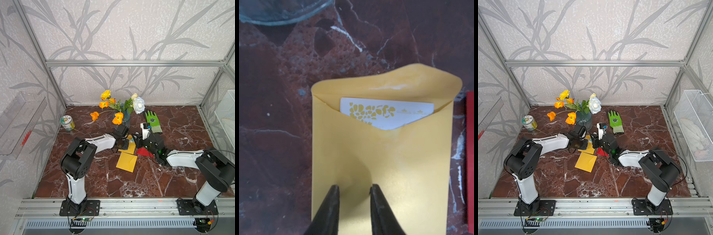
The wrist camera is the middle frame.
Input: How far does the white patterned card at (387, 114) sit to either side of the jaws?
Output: 2.4 centimetres to the right
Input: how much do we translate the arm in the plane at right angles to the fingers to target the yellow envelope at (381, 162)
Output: 2.0 centimetres to the right and 1.3 centimetres up
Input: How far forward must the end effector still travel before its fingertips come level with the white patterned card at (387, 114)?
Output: 2.7 centimetres
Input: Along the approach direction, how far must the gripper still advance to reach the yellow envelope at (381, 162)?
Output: 1.3 centimetres
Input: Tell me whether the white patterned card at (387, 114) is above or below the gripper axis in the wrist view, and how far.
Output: 4.5 centimetres up
